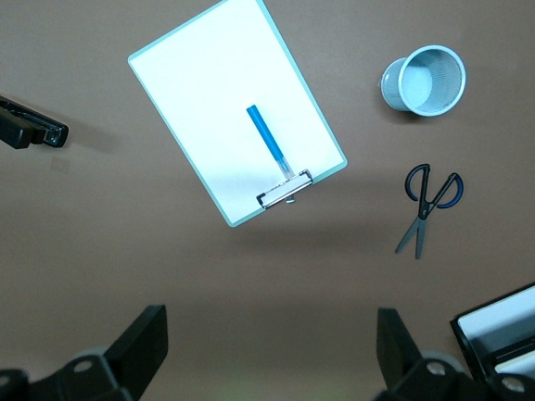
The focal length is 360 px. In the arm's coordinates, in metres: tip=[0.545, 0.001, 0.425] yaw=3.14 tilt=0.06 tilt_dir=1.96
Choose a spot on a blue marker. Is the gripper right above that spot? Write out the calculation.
Blue marker: at (252, 110)
Spot straight below the gripper: (283, 180)
Error right in the picture ≈ -0.045 m
Error up in the picture ≈ 0.110 m
Picture right, in the arm's axes = (cos(yaw), sin(yaw)) = (cos(3.14), sin(3.14)) = (-1.000, 0.002)
Picture up, in the arm's axes = (-sin(yaw), cos(yaw)) = (-0.002, -1.000)
Move = error right · picture right + error up · picture up = -0.045 · (-1.000, 0.002) + 0.110 · (-0.002, -1.000) = (0.045, -0.110) m
New position = tip + move = (0.545, 0.001) + (0.045, -0.110) = (0.590, -0.109) m
Distance to move = √(0.045² + (-0.110)²) = 0.119 m
Lined up (within 0.02 m)? 0.119 ≥ 0.02, so no
